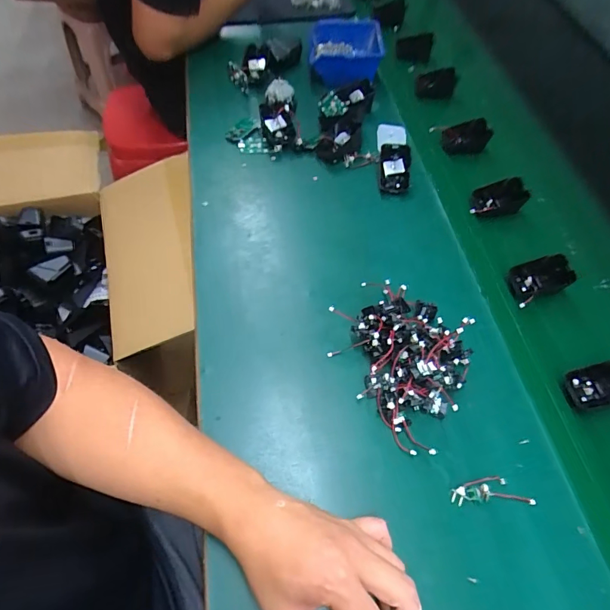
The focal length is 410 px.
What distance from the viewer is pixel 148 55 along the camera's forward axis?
0.726 m

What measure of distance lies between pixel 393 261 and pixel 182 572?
0.439 meters

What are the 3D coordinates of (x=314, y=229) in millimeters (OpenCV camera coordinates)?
(13, -99, 543)

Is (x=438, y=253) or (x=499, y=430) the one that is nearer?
(x=499, y=430)

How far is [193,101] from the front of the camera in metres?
0.639

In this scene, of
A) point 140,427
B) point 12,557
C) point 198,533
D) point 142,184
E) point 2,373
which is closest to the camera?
point 12,557

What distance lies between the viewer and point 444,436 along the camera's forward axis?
41.8 centimetres

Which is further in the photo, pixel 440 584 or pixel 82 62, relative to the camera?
pixel 82 62

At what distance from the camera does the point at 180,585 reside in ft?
1.504

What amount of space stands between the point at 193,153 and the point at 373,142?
272 mm

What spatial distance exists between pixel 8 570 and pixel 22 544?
21mm

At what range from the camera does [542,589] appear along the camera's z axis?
0.358 metres

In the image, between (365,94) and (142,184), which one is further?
(142,184)

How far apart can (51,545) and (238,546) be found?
0.131m

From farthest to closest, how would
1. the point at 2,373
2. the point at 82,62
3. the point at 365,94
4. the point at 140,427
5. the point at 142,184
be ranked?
the point at 82,62 > the point at 142,184 > the point at 365,94 > the point at 140,427 > the point at 2,373

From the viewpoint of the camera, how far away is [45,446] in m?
0.330

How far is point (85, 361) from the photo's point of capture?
37.6 centimetres

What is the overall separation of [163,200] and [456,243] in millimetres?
479

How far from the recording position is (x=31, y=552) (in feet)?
0.871

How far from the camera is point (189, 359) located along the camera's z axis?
0.837 m

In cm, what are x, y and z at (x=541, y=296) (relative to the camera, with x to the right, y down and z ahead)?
(29.2, -1.1, 51.2)

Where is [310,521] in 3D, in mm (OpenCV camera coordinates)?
(4, 172, 328)

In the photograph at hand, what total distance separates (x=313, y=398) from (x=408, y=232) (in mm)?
258
